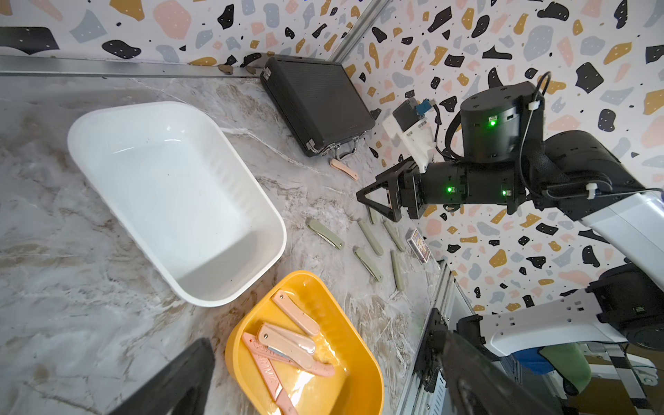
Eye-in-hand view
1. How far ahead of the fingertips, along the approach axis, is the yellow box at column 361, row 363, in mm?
177
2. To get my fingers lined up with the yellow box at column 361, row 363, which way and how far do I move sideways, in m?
right 0.055
